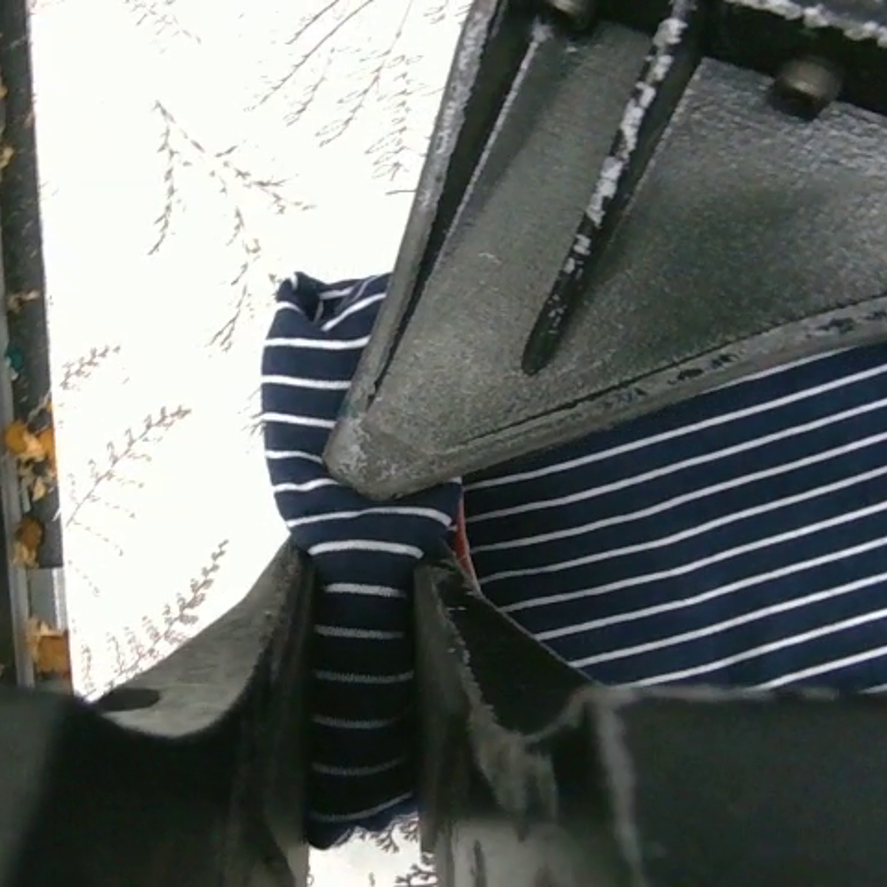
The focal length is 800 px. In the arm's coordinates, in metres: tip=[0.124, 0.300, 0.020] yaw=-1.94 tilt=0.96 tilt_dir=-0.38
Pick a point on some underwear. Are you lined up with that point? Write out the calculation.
Underwear: at (366, 627)
Where the gripper would land if lowered vertically: (365, 550)
Offset right in the picture ≈ 0.000 m
Offset up in the picture ≈ -0.012 m
Picture right, in the arm's axes = (cos(yaw), sin(yaw)) = (cos(-1.94), sin(-1.94)) = (-0.361, -0.933)
Picture up, in the arm's axes = (-sin(yaw), cos(yaw)) = (0.933, -0.361)
Move = offset right * picture right + offset up * picture up = 0.000 * (-0.361, -0.933) + (-0.012) * (0.933, -0.361) = (-0.011, 0.004) m
Target = tip + move = (0.124, 0.300) + (-0.011, 0.004) = (0.113, 0.304) m
Distance to move = sqrt((-0.011)^2 + 0.004^2) = 0.012 m
Lined up (within 0.02 m)? 0.012 < 0.02, so yes
